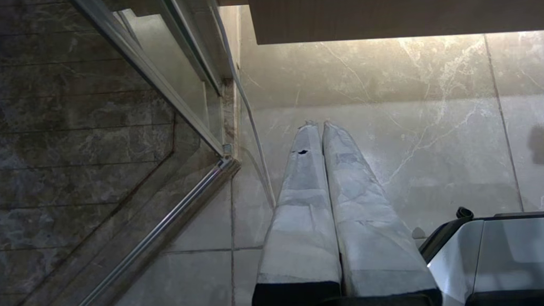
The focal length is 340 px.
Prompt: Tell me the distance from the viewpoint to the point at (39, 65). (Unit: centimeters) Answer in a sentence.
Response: The estimated depth of the point at (39, 65) from the camera is 56.6 cm.

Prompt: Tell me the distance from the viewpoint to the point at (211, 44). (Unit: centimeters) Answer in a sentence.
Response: The estimated depth of the point at (211, 44) from the camera is 44.3 cm.

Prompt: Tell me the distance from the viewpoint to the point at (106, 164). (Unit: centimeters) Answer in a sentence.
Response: The estimated depth of the point at (106, 164) from the camera is 51.8 cm.

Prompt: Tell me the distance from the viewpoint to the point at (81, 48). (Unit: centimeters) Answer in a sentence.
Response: The estimated depth of the point at (81, 48) from the camera is 57.1 cm.

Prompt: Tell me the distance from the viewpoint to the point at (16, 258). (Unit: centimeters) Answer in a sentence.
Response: The estimated depth of the point at (16, 258) from the camera is 49.1 cm.

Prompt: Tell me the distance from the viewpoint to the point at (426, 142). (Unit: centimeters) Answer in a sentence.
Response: The estimated depth of the point at (426, 142) from the camera is 52.9 cm.

